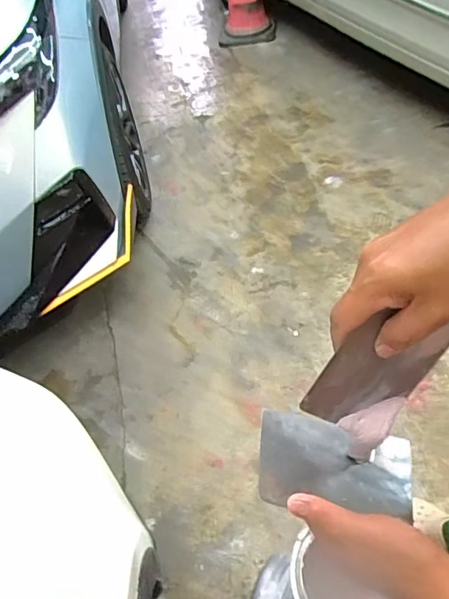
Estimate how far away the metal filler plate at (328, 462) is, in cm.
44.7
